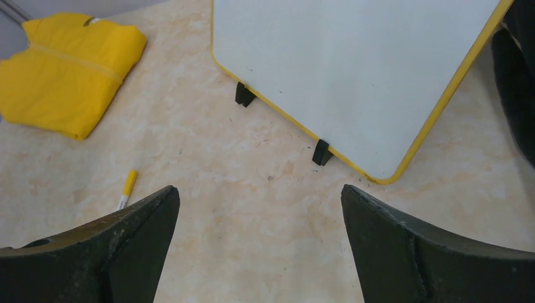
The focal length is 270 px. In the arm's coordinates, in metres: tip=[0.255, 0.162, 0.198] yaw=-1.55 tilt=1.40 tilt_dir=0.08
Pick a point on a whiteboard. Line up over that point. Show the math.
Whiteboard: pixel (351, 63)
Where the gripper would land: (315, 250)
Error right in the picture ≈ 0.067 m
Error up in the picture ≈ 0.146 m
Picture right, in the arm's axes = (cos(yaw), sin(yaw)) = (cos(-1.55), sin(-1.55)) = (0.021, -1.000)
Picture up, in the arm's axes = (-sin(yaw), cos(yaw)) = (1.000, 0.021)
Move = error right × picture right + error up × picture up = 0.067 × (0.021, -1.000) + 0.146 × (1.000, 0.021) = (0.147, -0.064) m
Goal = tip + move = (0.255, 0.162) + (0.147, -0.064) = (0.402, 0.098) m
Distance to move = √(0.147² + (-0.064)²) = 0.160 m
Lined up before the move (within 0.02 m)? 0.160 ≥ 0.02, so no
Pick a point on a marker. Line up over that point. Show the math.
Marker: pixel (132, 175)
Where the gripper would land: (315, 250)
Error right in the picture ≈ -0.265 m
Error up in the picture ≈ 0.122 m
Picture right, in the arm's axes = (cos(yaw), sin(yaw)) = (cos(-1.55), sin(-1.55)) = (0.021, -1.000)
Picture up, in the arm's axes = (-sin(yaw), cos(yaw)) = (1.000, 0.021)
Move = error right × picture right + error up × picture up = -0.265 × (0.021, -1.000) + 0.122 × (1.000, 0.021) = (0.116, 0.268) m
Goal = tip + move = (0.255, 0.162) + (0.116, 0.268) = (0.371, 0.430) m
Distance to move = √(0.116² + 0.268²) = 0.292 m
Lined up before the move (within 0.02 m)? 0.292 ≥ 0.02, so no
